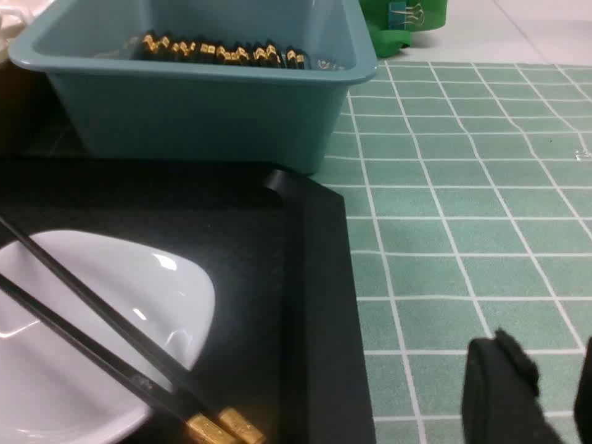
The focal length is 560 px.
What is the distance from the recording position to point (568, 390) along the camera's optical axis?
0.26 m

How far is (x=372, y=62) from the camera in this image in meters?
0.35

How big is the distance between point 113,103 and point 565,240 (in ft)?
0.97

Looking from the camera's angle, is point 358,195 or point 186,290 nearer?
point 186,290

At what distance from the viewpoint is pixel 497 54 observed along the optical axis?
1.978ft

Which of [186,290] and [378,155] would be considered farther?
[378,155]

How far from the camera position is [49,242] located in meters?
0.29

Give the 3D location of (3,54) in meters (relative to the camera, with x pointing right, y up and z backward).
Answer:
(-0.178, 0.102, -0.360)

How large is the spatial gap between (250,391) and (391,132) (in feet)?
0.89

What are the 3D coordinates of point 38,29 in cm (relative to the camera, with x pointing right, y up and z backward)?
(-16.0, 12.0, -36.5)

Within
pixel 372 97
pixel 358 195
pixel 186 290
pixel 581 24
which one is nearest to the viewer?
pixel 186 290

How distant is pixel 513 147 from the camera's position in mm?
444

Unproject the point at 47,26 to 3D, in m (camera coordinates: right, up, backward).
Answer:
(-0.157, 0.123, -0.371)

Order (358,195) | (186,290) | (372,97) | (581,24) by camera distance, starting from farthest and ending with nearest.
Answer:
(581,24) → (372,97) → (358,195) → (186,290)

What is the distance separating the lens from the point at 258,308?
11.72 inches

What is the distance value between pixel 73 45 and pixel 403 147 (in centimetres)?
24.8

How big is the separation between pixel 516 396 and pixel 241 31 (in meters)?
0.54

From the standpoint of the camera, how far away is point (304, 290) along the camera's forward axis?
0.27 m

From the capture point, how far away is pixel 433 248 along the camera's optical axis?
343 millimetres

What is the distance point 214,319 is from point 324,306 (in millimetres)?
62

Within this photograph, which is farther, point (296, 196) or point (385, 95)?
point (385, 95)

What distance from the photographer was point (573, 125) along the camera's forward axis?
1.564ft

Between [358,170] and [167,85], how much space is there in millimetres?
149
